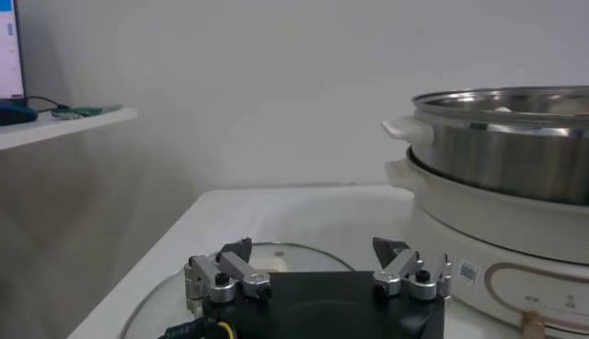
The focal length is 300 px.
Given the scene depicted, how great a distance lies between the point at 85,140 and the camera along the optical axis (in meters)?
0.733

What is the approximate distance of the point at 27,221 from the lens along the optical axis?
81.6cm

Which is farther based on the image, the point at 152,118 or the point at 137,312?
the point at 152,118

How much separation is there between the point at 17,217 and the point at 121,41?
57.7cm

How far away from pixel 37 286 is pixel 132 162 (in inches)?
20.89

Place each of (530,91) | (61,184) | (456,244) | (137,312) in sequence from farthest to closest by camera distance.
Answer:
(61,184) → (530,91) → (137,312) → (456,244)

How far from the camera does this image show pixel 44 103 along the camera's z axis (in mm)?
695

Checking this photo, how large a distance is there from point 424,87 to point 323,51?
226 mm

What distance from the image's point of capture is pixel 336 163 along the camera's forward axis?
698 mm

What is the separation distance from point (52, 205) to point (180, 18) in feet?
1.968

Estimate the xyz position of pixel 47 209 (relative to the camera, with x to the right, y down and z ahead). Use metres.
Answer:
(-0.669, 0.099, 0.800)

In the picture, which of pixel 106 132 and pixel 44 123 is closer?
pixel 44 123

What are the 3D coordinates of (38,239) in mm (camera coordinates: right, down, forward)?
(-720, 185, 831)

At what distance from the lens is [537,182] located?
25.3 centimetres

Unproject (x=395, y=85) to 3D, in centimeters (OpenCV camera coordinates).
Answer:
(20.6, -18.3, 63.5)

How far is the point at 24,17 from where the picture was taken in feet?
2.154

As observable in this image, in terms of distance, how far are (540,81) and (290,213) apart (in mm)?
573

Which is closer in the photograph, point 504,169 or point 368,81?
point 504,169

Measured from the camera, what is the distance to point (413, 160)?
0.372 meters

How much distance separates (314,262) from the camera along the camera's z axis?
0.433 m

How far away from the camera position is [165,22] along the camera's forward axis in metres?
0.636

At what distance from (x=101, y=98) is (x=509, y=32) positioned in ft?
2.899

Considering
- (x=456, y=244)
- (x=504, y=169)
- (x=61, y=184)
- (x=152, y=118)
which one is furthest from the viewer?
(x=61, y=184)
